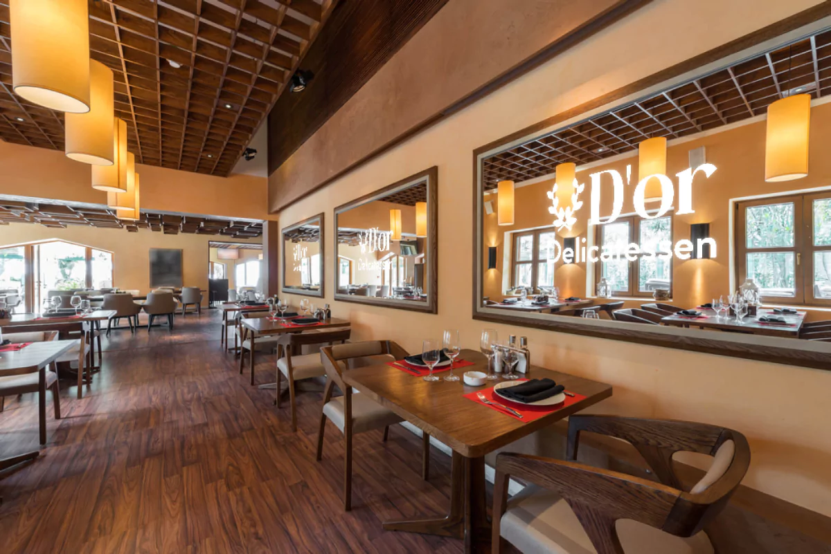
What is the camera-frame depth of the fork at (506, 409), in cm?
138.3
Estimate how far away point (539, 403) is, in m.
1.387
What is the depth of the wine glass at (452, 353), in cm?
182.3
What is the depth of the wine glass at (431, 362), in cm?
178.5
